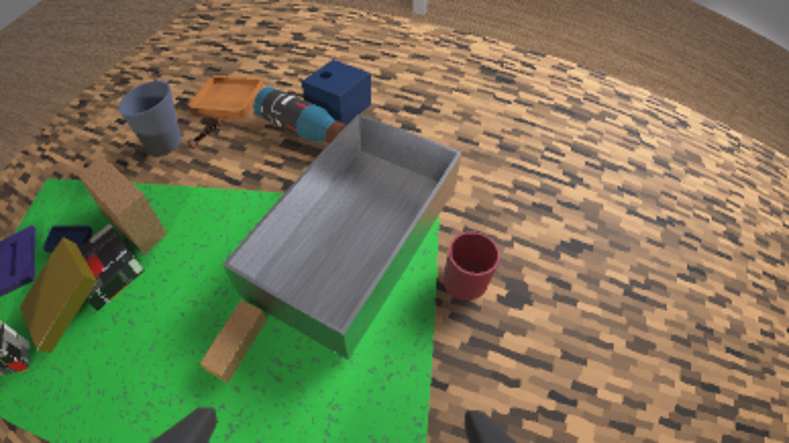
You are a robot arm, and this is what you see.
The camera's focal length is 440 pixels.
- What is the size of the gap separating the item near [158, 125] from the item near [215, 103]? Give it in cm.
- 4cm
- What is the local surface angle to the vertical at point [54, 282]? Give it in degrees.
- 70 deg
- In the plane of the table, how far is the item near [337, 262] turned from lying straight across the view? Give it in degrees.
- 62 deg
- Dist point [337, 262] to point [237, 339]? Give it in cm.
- 13cm
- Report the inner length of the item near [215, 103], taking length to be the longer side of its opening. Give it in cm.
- 8cm
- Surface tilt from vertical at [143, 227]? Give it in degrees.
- 0 deg
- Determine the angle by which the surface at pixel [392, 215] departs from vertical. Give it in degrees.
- 90 deg
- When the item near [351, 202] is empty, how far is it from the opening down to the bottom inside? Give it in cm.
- 5cm
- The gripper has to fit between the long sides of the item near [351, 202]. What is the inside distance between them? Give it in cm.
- 12cm
